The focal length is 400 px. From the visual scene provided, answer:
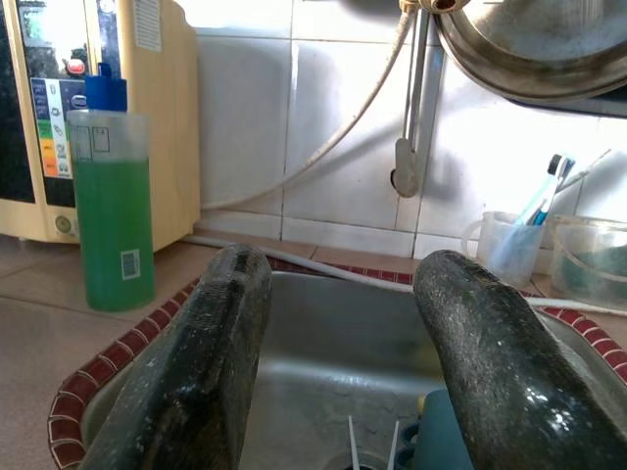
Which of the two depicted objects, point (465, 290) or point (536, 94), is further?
point (536, 94)

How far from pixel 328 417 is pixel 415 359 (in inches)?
4.96

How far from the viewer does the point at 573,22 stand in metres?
0.373

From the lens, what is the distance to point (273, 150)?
1.763ft

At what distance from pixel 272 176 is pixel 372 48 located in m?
0.208

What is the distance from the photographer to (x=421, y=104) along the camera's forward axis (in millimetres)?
488

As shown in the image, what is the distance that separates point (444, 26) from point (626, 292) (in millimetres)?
343

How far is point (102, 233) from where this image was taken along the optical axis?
31.9cm

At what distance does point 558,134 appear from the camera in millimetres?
469

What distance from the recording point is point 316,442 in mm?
427

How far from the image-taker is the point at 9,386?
0.246 m

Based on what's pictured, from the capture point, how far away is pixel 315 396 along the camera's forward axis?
48.3cm

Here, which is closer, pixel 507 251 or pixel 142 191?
pixel 142 191

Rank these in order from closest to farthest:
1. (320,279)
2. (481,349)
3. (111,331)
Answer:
(481,349)
(111,331)
(320,279)

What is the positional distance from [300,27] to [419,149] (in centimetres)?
21.5

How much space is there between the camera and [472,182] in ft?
1.644

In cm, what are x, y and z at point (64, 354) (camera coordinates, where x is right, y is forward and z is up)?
(-18.1, 28.0, -8.8)

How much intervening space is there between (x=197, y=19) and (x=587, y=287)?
22.14 inches

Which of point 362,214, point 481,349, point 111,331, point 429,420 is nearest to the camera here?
point 481,349

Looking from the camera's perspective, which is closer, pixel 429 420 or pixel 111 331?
pixel 111 331

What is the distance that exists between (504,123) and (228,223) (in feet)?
1.274

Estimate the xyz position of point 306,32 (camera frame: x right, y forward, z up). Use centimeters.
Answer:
(-1.3, 49.4, 25.3)

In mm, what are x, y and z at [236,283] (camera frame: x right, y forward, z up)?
(-16, 78, -10)
